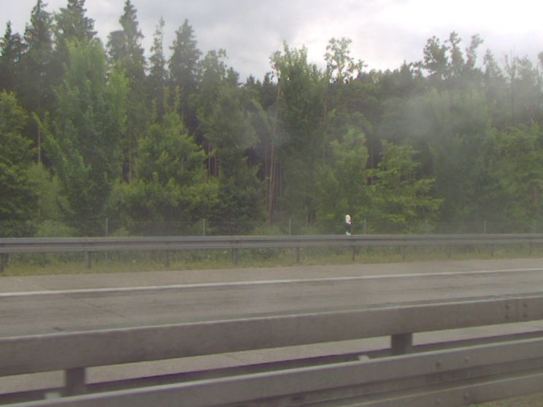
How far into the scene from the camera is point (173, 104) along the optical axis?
21.3m

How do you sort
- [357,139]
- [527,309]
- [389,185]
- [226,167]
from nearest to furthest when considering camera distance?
[527,309] → [226,167] → [357,139] → [389,185]

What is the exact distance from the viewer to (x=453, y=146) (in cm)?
2760

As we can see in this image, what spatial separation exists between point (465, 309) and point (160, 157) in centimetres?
1677

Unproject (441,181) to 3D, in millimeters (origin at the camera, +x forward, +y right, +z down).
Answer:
(27915, 6331, -780)

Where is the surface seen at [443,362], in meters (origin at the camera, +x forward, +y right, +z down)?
(4.05, 0.93, 0.83)

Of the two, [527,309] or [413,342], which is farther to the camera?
[527,309]

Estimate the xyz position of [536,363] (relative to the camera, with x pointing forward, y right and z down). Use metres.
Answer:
(4.57, 1.59, 0.93)

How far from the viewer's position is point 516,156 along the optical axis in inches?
1236

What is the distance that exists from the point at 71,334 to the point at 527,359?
290 cm

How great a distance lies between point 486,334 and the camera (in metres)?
5.25

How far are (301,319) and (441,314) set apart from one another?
107cm

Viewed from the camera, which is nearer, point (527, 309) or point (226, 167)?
point (527, 309)

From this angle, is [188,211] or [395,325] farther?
[188,211]

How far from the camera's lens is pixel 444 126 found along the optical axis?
91.8 feet

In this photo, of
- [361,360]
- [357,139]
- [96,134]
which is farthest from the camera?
[357,139]

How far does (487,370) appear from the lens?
422 cm

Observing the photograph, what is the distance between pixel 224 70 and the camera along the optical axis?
68.1m

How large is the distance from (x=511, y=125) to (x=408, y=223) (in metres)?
7.84

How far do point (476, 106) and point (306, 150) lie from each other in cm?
784

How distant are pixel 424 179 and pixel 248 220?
753cm

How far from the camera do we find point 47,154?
19.5 metres

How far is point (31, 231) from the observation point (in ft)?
60.1
